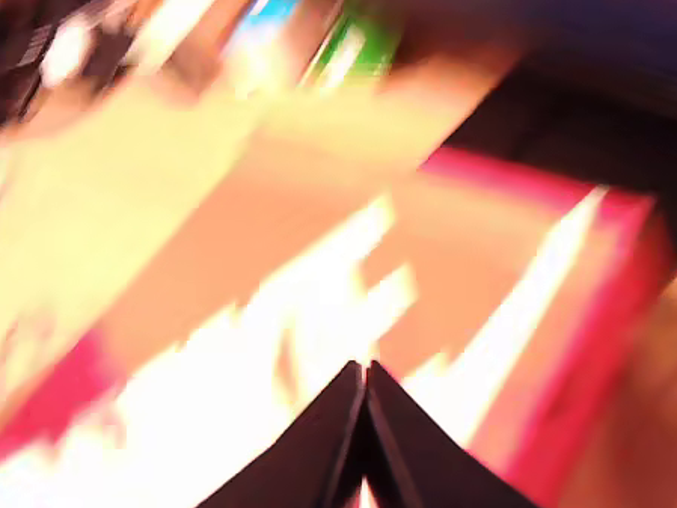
Depth order question: does pixel [326, 466] come after pixel [431, 204] going away from the camera?
nope
Depth order question: does pixel [404, 344] come after pixel [255, 55] going away from the camera?
nope
Depth order question: does the red shoebox at [315, 370] come after pixel [338, 119] going away from the camera?
nope
I want to know how far pixel [382, 94] is from the camera.
56.6 centimeters
What's the range from the camera to pixel [140, 234]?
57.1 centimeters
